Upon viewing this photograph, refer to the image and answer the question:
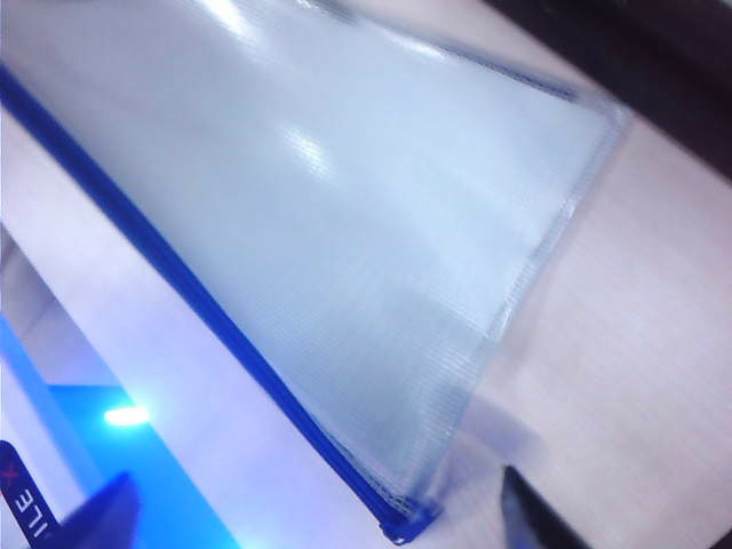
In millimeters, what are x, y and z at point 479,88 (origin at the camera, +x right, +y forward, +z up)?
(59, 289, 102)

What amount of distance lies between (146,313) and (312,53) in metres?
0.20

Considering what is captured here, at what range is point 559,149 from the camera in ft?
0.89

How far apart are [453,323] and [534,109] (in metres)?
0.12

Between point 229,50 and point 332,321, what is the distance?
0.642ft

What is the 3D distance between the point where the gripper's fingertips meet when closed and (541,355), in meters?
0.19

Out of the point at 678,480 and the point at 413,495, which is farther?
the point at 413,495

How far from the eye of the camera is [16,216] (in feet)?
1.30

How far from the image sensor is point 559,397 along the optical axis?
259mm

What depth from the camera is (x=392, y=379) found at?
11.29 inches

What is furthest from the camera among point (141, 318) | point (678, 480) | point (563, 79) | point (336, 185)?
point (141, 318)

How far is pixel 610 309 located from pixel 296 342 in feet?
0.56

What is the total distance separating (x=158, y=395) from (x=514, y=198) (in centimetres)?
25.0

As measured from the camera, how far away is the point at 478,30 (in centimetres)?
29.4

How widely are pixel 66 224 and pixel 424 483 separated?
30.6 cm

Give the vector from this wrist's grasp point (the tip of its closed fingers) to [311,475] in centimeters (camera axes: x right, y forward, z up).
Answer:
(-2.6, 20.0, -7.7)

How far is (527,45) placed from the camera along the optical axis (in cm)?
28.4

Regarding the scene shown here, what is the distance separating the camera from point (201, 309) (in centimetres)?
33.2

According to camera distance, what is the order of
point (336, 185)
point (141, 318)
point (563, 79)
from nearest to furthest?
point (563, 79)
point (336, 185)
point (141, 318)

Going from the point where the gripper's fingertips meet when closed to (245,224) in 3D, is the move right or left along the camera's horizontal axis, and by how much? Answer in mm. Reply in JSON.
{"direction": "left", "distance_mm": 72}

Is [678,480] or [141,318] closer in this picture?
[678,480]

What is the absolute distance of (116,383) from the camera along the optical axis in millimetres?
348

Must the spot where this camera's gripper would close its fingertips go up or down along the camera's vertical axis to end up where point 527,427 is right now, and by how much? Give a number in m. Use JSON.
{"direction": "down", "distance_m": 0.040}

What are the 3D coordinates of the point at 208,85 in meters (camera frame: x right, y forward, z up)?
(-0.110, 0.350, 0.126)

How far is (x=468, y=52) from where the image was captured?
0.29m

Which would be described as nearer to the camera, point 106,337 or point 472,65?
point 472,65

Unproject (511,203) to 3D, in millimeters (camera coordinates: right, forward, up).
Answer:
(74, 276, 37)
